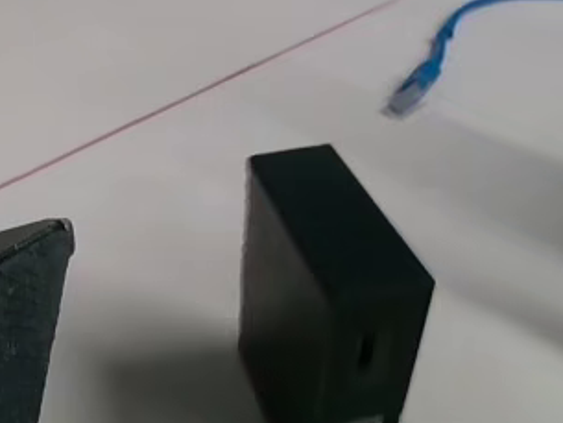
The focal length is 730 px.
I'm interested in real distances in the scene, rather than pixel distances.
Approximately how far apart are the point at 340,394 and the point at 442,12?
0.976 ft

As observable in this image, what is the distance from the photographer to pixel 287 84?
288mm

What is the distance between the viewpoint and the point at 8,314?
7.8 cm

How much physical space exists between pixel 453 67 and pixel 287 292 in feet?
0.713

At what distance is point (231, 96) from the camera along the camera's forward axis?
27.4cm

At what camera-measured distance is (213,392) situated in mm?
157

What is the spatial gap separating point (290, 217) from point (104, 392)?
5.8 centimetres

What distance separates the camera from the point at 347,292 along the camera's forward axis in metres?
0.113

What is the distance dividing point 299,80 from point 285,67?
0.042ft

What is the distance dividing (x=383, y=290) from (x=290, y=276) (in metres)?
0.020

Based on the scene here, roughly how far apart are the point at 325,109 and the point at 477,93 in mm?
70

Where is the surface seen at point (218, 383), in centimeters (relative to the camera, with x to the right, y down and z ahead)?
(-1.4, 3.7, 15.9)

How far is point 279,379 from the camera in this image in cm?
14.1

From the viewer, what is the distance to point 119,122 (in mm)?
250

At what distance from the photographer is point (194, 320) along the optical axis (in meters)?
0.172

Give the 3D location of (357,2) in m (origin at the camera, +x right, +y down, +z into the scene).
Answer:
(0.039, -0.108, 0.376)

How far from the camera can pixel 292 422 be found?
0.137 meters

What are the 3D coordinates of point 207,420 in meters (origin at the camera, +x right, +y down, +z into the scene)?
(-0.015, 0.043, 0.151)
